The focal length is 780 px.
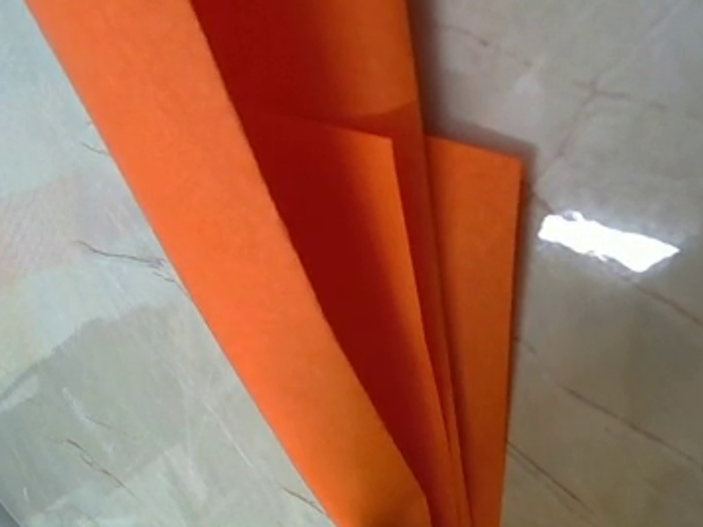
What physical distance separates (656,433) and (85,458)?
0.503 feet

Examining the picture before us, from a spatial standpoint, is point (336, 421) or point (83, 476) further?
point (83, 476)

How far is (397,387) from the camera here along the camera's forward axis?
0.239 feet

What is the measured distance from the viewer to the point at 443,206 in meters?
0.06

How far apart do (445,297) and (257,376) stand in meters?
0.03

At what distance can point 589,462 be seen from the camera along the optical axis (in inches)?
2.47

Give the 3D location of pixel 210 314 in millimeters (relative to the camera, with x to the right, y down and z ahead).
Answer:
(-16, 6, 91)

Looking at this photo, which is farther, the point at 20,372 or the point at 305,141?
the point at 20,372

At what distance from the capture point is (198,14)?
6.7cm

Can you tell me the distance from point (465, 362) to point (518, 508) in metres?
0.02

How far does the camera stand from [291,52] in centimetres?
6.4

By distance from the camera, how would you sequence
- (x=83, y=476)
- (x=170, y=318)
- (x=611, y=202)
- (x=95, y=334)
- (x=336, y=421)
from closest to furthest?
(x=611, y=202) → (x=336, y=421) → (x=170, y=318) → (x=95, y=334) → (x=83, y=476)

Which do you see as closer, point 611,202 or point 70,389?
point 611,202

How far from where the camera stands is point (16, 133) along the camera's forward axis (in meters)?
0.13

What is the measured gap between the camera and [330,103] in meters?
0.06

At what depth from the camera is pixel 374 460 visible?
0.08m

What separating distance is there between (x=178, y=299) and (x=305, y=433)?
0.03 m

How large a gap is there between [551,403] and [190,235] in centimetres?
4.3

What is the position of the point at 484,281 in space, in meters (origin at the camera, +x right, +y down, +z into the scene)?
(0.011, 0.001, 0.062)

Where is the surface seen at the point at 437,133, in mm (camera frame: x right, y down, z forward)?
(7, -10, 61)

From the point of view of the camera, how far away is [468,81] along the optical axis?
5.7cm

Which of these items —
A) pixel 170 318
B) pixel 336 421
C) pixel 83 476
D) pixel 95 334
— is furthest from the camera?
pixel 83 476
